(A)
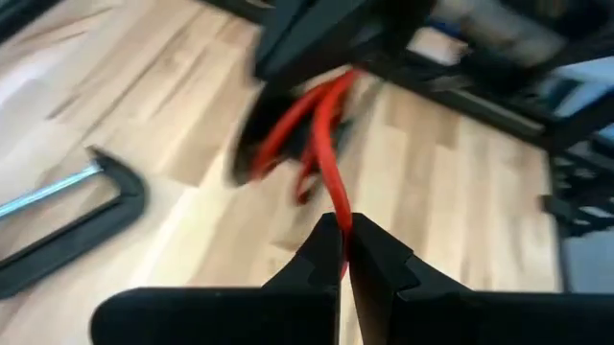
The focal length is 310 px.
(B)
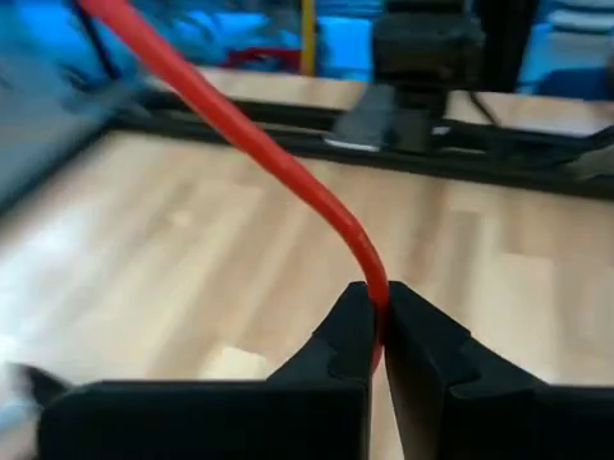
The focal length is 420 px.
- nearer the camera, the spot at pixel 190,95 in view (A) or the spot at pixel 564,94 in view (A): spot at pixel 190,95 in view (A)
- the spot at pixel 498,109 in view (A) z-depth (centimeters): 50
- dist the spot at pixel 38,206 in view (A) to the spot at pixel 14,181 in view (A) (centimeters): 4
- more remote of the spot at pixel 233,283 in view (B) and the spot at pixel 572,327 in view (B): spot at pixel 233,283 in view (B)
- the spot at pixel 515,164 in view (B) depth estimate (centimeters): 36
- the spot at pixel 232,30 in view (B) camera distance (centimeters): 288
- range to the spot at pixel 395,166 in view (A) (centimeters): 41
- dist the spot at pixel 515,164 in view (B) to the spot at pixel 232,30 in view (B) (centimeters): 293
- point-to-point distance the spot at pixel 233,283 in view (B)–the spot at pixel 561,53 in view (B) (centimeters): 261
